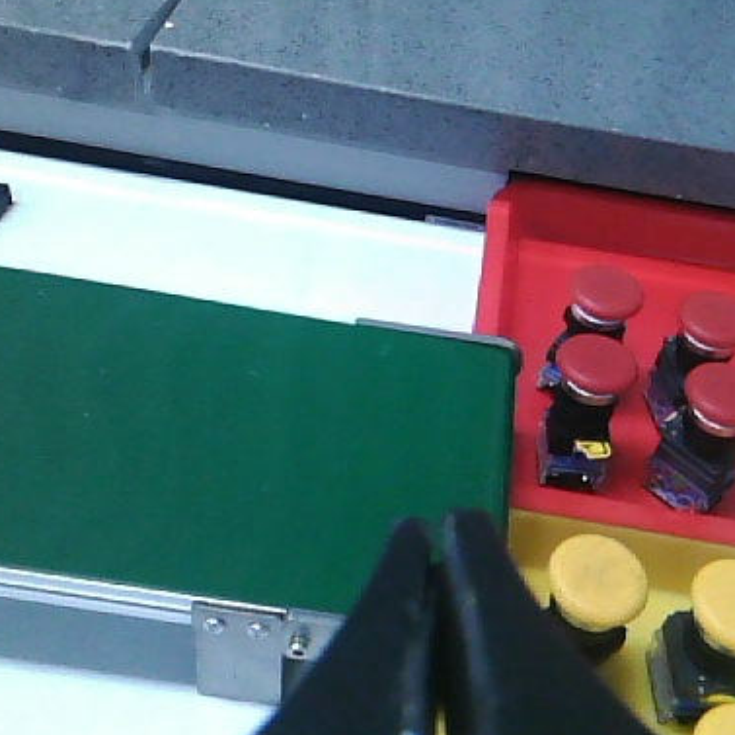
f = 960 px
<question>If the robot must leave behind whichever item appears nearer the bottom of the photo, which of the yellow button at (599, 580) or the red button at (593, 361) does it take?</question>
<answer>The red button</answer>
<question>If the yellow button at (599, 580) were pushed a little toward the right edge of the frame, would it get farther from the centre?</question>
<answer>Yes</answer>
